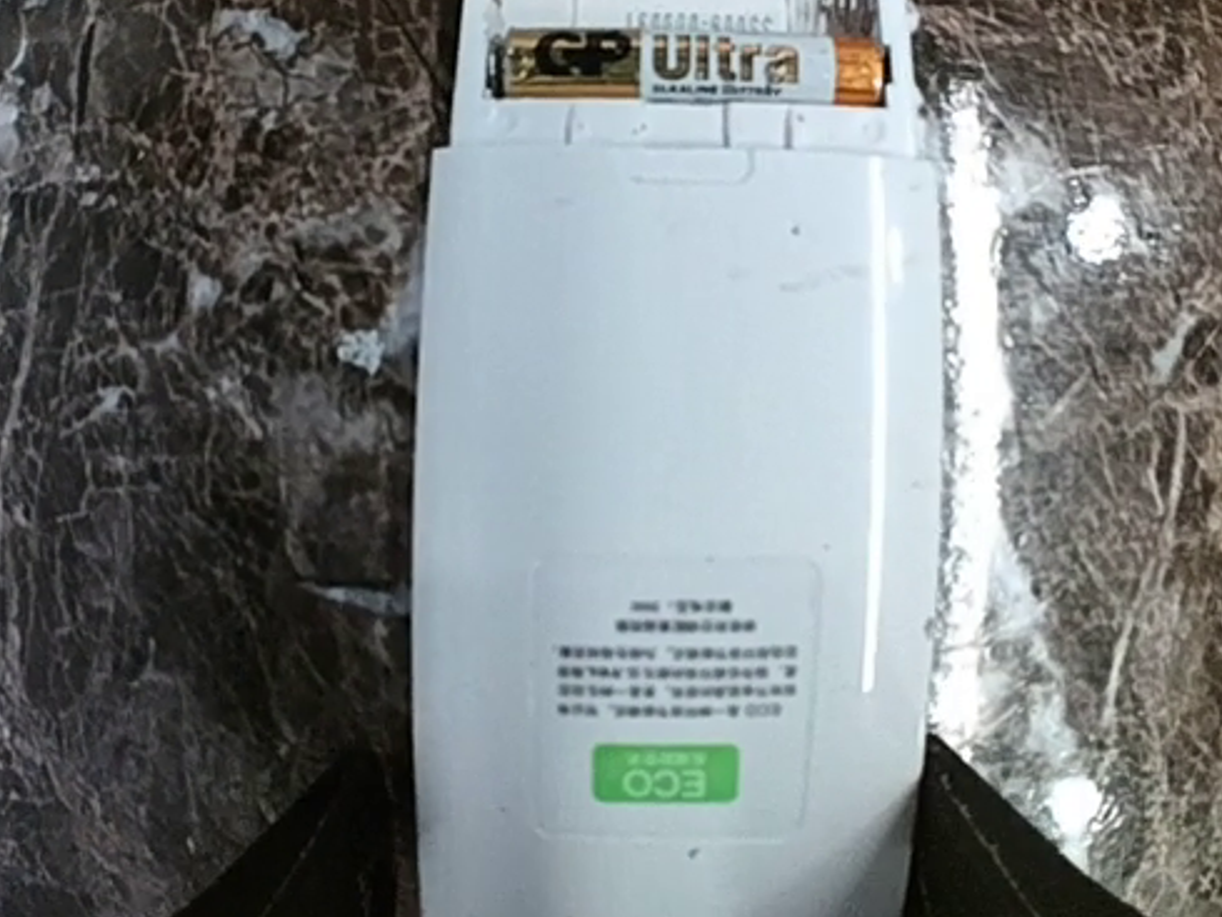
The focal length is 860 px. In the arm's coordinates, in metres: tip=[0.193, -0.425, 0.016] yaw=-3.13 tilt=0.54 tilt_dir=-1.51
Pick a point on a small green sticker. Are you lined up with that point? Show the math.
Small green sticker: pixel (630, 770)
Spot straight below the gripper: (644, 790)
Error right in the picture ≈ -0.001 m
Error up in the picture ≈ 0.008 m
Picture right, in the arm's axes = (cos(yaw), sin(yaw)) = (cos(-3.13), sin(-3.13)) = (-1.000, -0.012)
Picture up, in the arm's axes = (-sin(yaw), cos(yaw)) = (0.012, -1.000)
Move = error right · picture right + error up · picture up = -0.001 · (-1.000, -0.012) + 0.008 · (0.012, -1.000) = (0.001, -0.008) m
Goal = tip + move = (0.193, -0.425) + (0.001, -0.008) = (0.194, -0.433) m
Length of the move = √(0.001² + (-0.008)²) = 0.008 m
Lined up (within 0.02 m)? 0.008 < 0.02, so yes
